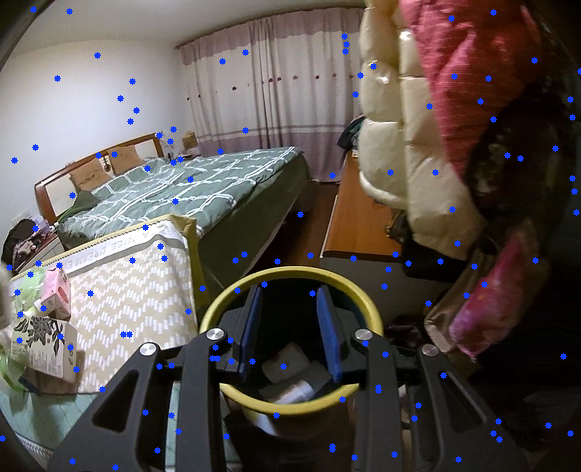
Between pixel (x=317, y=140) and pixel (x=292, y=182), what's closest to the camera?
pixel (x=292, y=182)
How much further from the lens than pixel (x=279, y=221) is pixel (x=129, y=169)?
0.52m
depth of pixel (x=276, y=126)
2.76m
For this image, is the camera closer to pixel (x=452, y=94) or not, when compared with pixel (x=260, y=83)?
yes
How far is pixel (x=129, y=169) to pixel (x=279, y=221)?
2.00m
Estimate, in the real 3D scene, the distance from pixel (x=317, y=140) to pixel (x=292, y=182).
1.25m
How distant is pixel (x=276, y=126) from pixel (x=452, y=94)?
3.01m
